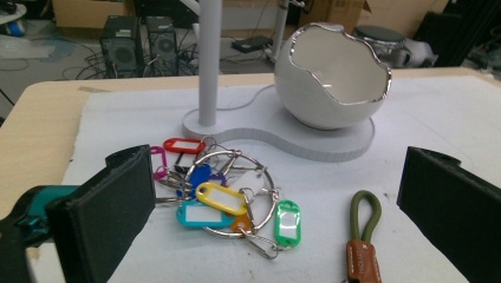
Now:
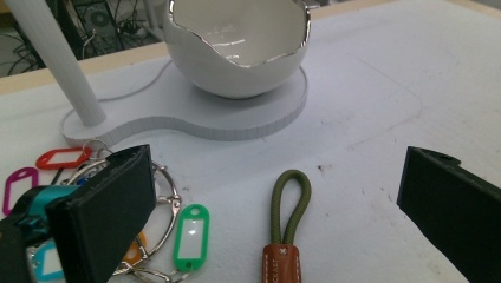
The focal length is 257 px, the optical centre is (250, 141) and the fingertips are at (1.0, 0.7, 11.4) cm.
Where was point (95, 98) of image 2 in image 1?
[216, 105]
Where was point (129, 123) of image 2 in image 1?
[235, 129]
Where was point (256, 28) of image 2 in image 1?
[341, 78]
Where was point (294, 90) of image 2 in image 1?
[363, 132]
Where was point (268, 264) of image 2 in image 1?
[353, 254]
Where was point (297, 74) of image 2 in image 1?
[366, 120]
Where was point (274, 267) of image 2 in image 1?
[358, 256]
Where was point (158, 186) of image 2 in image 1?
[262, 181]
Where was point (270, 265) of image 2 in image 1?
[354, 254]
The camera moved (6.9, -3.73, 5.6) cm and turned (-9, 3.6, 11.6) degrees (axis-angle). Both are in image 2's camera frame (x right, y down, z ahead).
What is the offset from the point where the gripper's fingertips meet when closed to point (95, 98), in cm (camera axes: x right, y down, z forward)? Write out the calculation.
Match in image 1: (216, 105)
Lens distortion: small
Without the rotation = (216, 105) rotated by (9, -3.6, -11.6) degrees = (187, 72)
Shift in x = 187 - 95 = 92 px
Pixels from centre = 187 - 250 = -63 px
Depth = (focal length × move right - pixels from centre × move ahead) / shift = (257 × 6.9 - (-63) × 5.6) / 92 = (1773.3 - (-352.8)) / 92 = 2126.1 / 92 = 23.1 cm
Right of the camera = (x - centre x) × depth / focal length = (95 - 250) × 23.1 / 257 = -13.9 cm
Down from the camera = (y - centre y) × depth / focal length = (98 - 141) × 23.1 / 257 = -3.9 cm
Offset = (right, down, depth) - fingertips = (-13.9, -3.9, 23.1) - (1.0, 0.7, 11.4) = (-14.9, -4.6, 11.7) cm
Between the fingers? no
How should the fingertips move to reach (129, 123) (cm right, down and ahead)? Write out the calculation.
Match in image 1: (235, 129)
Lens distortion: small
Without the rotation = (235, 129) rotated by (9, -3.6, -11.6) degrees = (212, 93)
Shift in x = 212 - 129 = 83 px
Pixels from centre = 212 - 250 = -38 px
Depth = (focal length × move right - pixels from centre × move ahead) / shift = (257 × 6.9 - (-38) × 5.6) / 83 = (1773.3 - (-212.8)) / 83 = 1986.1 / 83 = 23.9 cm
Right of the camera = (x - centre x) × depth / focal length = (129 - 250) × 23.9 / 257 = -11.3 cm
Down from the camera = (y - centre y) × depth / focal length = (123 - 141) × 23.9 / 257 = -1.7 cm
Offset = (right, down, depth) - fingertips = (-11.3, -1.7, 23.9) - (1.0, 0.7, 11.4) = (-12.3, -2.4, 12.5) cm
Between the fingers? no
